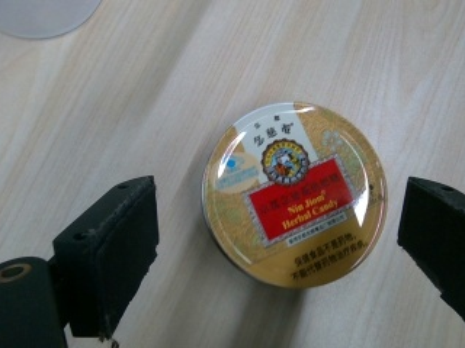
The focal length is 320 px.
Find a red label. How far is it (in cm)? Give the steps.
Position in the image: (288, 206)
Opposite edges: (258, 218), (344, 181)
Size in pixels = sqrt((344 - 258)^2 + (218 - 181)^2) = 94 px
Real size ≈ 3.6 cm
Depth = focal length * real size / size in pixels = 320 * 3.6 / 94 = 12.3 cm
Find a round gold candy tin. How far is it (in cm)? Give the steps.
Position in the image: (295, 181)
Opposite edges: (294, 103), (294, 287)
Size in pixels = 287 - 103 = 184 px
Real size ≈ 6.9 cm
Depth = focal length * real size / size in pixels = 320 * 6.9 / 184 = 12.0 cm
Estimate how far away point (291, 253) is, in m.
0.113
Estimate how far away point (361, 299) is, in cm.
13.6
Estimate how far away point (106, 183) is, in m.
0.134
